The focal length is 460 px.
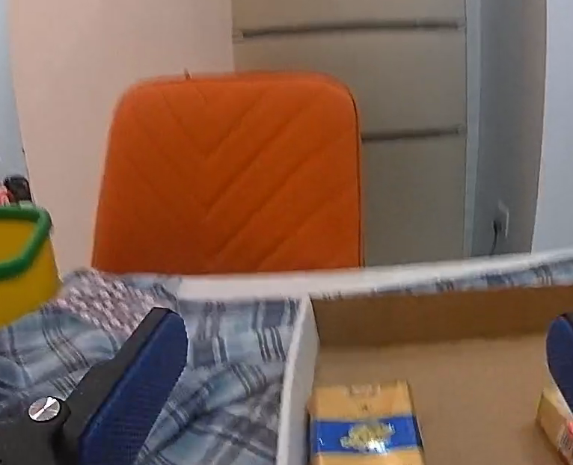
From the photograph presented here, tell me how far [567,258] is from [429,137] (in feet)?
2.155

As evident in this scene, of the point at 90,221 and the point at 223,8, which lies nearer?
the point at 223,8

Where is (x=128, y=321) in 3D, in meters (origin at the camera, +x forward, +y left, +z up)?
(0.345, 0.126, -0.071)

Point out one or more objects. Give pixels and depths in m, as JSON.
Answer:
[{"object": "gold-and-blue pack", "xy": [369, 447], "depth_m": 0.205}]

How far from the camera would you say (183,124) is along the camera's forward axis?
51.9 centimetres

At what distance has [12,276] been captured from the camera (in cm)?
29.9

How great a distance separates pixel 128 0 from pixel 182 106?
3.639ft

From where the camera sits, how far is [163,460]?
23.9 centimetres

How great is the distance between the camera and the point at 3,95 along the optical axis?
2760 millimetres

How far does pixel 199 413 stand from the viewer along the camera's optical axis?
0.891ft

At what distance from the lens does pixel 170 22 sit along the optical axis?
1.371m

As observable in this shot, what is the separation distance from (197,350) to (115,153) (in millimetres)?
337

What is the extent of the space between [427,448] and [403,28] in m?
0.896

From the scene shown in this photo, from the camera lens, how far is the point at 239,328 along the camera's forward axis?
0.352 m

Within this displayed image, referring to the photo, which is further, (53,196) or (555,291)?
(53,196)

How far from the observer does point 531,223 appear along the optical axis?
3.886ft

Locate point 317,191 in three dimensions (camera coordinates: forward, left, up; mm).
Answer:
(451, -30, 40)

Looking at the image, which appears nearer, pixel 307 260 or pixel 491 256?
pixel 307 260
